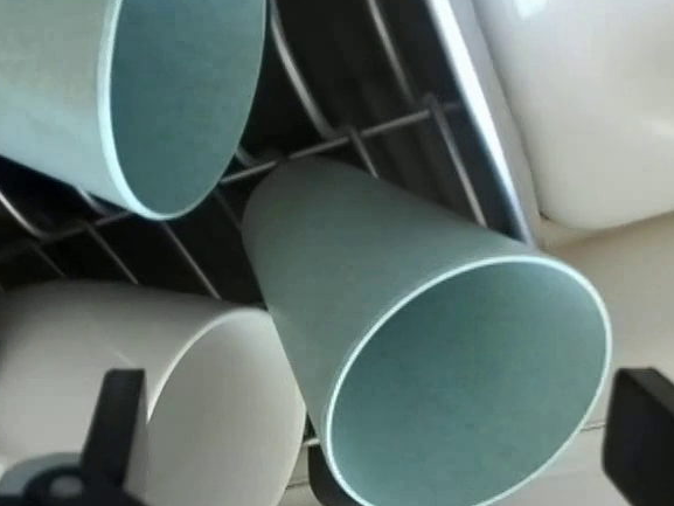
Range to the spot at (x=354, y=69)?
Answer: 12.2 inches
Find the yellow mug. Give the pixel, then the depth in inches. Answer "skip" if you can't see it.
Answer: skip
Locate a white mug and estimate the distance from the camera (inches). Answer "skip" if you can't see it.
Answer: (x=74, y=369), 11.5 inches
